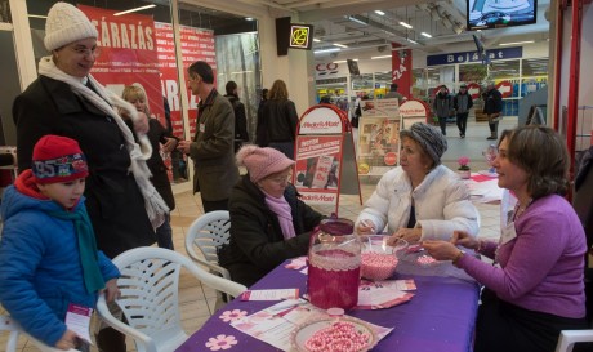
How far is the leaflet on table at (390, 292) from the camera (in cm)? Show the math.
Edges: (358, 294), (413, 294)
Real size ~ 18.0 cm
Apparent size = 413 - 358 = 55 px
Focal length ~ 450 px
Distance from the camera = focal length * real size / apparent size = 450 * 18.0 / 55 = 147.3 cm
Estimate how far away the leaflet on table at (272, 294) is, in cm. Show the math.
Edges: (239, 296), (299, 294)
Real size ~ 20.0 cm
Apparent size = sqrt((299 - 239)**2 + (296 - 294)**2) = 60 px
Distance from the camera = focal length * real size / apparent size = 450 * 20.0 / 60 = 150.0 cm
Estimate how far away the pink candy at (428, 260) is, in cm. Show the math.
Edges: (416, 260), (436, 260)
Real size ~ 7.8 cm
Apparent size = 436 - 416 = 20 px
Distance from the camera = focal length * real size / apparent size = 450 * 7.8 / 20 = 175.5 cm
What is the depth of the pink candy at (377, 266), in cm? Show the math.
Edges: (361, 264), (397, 264)
Real size ~ 12.7 cm
Apparent size = 397 - 361 = 36 px
Distance from the camera = focal length * real size / apparent size = 450 * 12.7 / 36 = 158.8 cm
